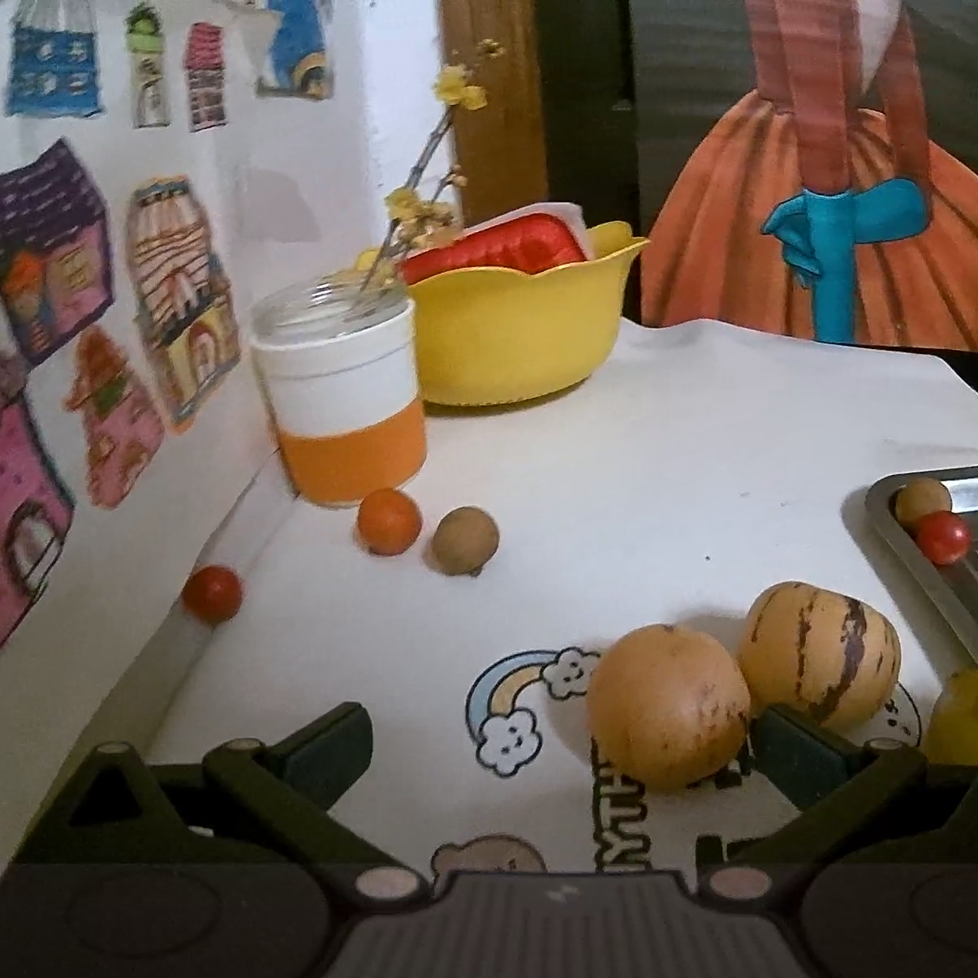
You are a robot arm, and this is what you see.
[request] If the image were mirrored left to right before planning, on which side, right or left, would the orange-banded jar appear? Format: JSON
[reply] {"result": "right"}
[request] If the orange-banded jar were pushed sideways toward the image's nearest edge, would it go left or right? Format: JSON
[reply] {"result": "left"}
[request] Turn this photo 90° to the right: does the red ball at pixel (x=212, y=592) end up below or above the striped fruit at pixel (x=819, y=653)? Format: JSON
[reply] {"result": "above"}
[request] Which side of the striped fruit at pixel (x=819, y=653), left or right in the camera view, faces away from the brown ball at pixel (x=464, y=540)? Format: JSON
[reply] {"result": "right"}
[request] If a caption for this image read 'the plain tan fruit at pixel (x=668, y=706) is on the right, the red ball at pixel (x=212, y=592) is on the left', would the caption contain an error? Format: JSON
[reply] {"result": "no"}
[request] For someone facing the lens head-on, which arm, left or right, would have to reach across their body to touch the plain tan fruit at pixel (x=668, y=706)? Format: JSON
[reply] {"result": "right"}
